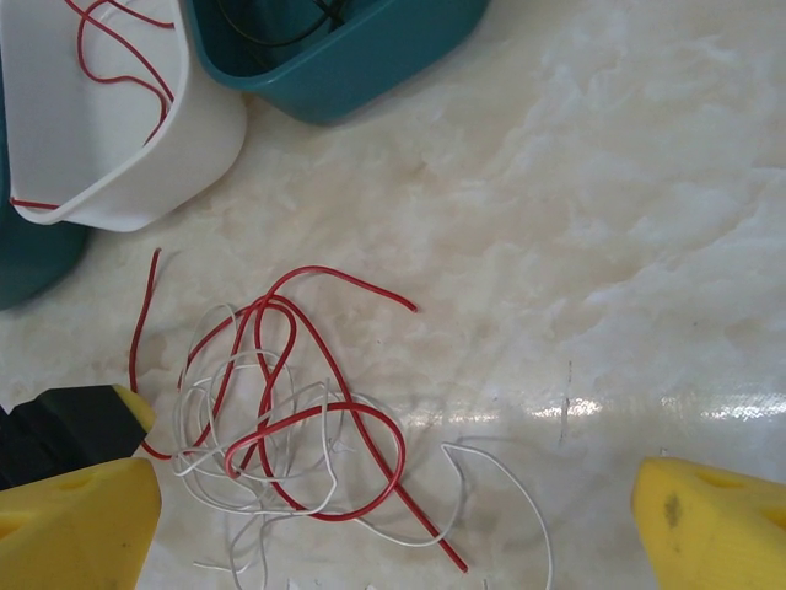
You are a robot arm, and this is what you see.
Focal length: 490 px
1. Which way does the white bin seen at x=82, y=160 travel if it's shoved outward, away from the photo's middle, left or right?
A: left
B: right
A
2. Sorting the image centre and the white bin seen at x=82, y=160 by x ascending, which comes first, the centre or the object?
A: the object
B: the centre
A
